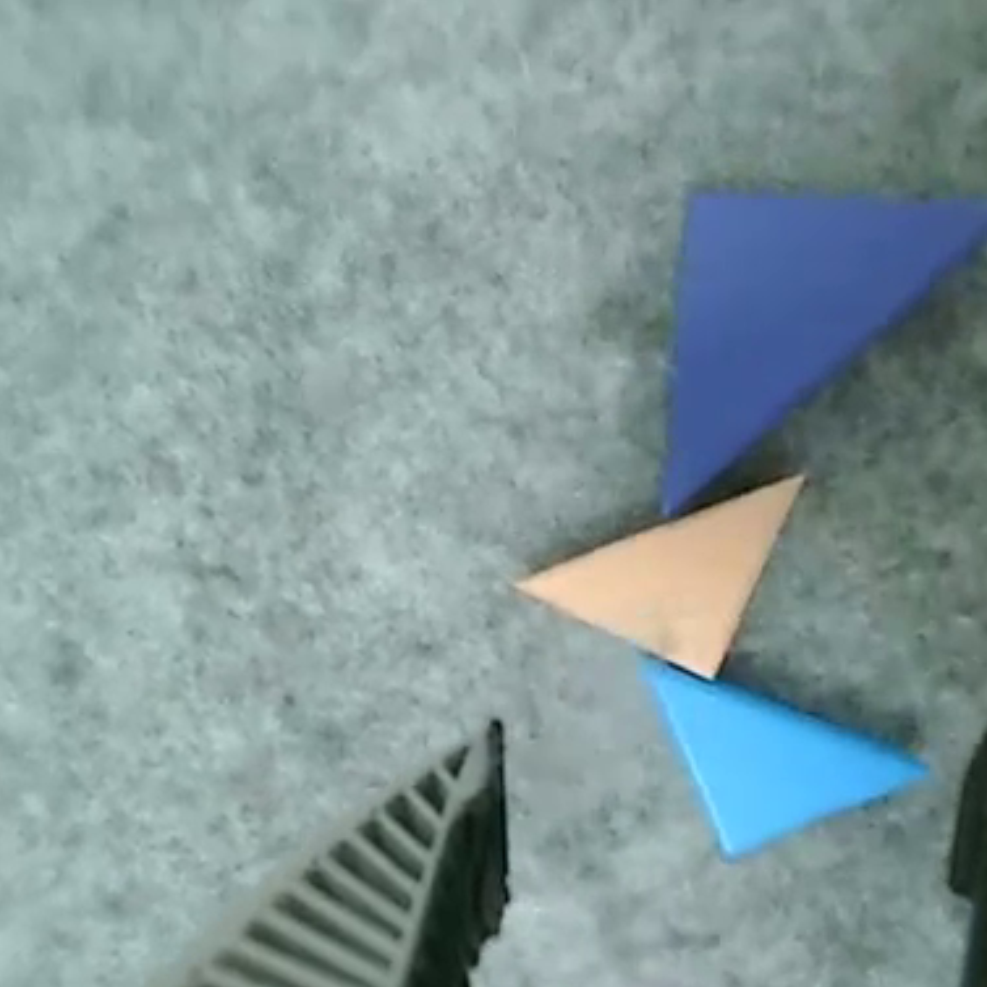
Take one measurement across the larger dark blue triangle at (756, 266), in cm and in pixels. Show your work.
Real span ≈ 3.3 cm
Opposite edges: (695, 196), (844, 366)
Span in the image = √((844 - 695)² + (366 - 196)²) = 226 px
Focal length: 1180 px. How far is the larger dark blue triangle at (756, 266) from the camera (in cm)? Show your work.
Depth = focal length · real span / span in the image = 1180 · 3.3 / 226 = 17.2 cm
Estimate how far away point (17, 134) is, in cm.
18.7
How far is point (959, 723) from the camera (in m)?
0.185
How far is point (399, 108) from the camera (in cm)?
18.2
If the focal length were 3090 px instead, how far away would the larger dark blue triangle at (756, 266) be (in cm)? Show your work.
Depth = focal length · real span / span in the image = 3090 · 3.3 / 226 = 45.1 cm
